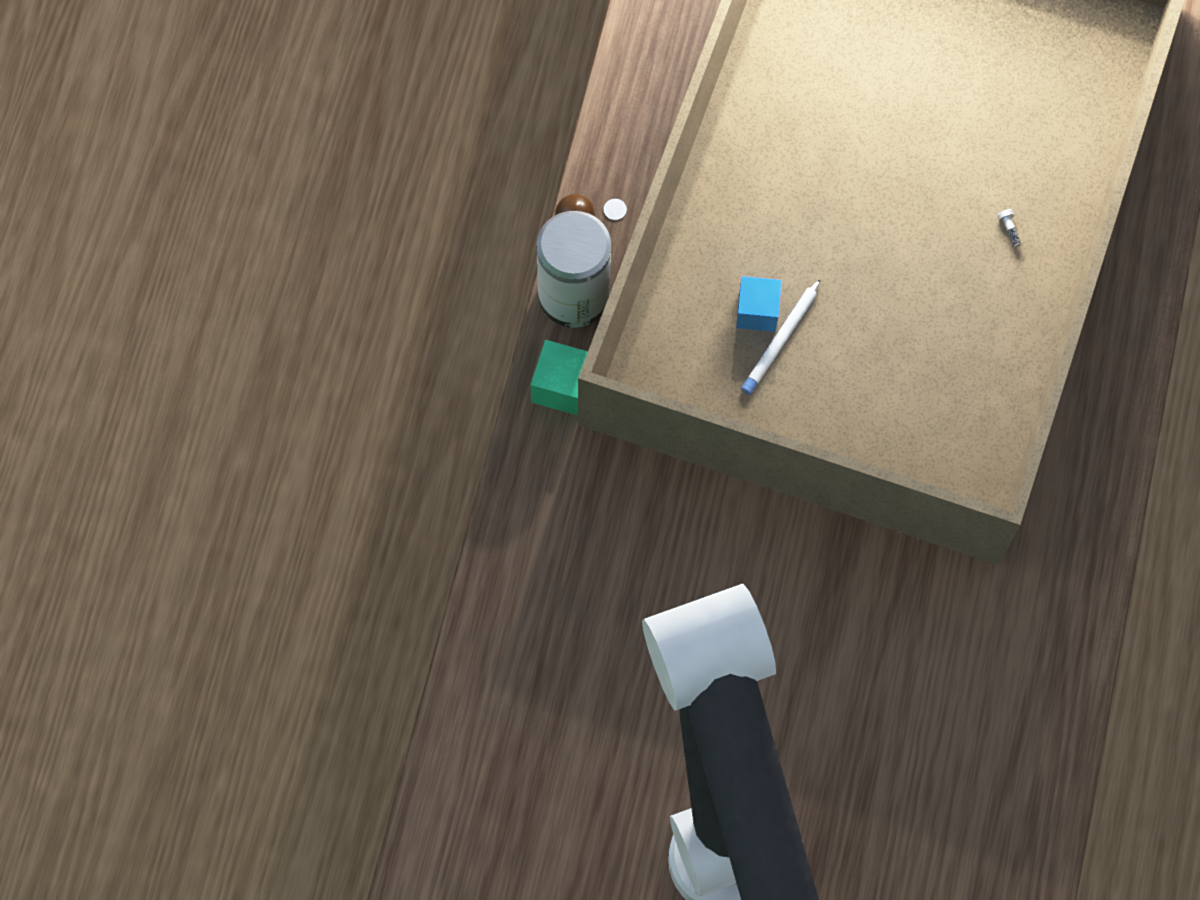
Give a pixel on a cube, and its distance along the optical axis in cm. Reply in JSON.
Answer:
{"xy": [558, 377], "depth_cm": 235.7}

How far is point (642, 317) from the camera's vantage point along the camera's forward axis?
2.42 metres

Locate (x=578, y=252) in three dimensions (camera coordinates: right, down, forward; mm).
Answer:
(-19, -174, 2315)

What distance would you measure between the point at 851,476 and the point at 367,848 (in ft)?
3.60

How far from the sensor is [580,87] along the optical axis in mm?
3474

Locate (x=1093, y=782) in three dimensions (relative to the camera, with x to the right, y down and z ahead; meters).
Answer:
(0.430, 0.290, 2.286)

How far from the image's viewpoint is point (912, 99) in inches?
98.41

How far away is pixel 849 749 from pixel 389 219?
1.34m

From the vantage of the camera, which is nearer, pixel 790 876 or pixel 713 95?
pixel 790 876

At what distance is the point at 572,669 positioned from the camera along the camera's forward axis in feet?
7.60

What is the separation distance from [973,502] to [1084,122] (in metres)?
0.46

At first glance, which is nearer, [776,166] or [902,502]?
[902,502]

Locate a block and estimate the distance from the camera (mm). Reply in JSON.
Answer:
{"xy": [758, 304], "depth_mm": 2389}

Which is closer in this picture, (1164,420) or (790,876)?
(790,876)

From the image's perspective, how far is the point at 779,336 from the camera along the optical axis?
2407 mm

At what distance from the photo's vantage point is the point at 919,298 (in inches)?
95.74

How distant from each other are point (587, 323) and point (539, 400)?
8.8 cm

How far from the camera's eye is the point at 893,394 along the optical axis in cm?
240.0

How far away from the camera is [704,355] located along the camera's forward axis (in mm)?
2411
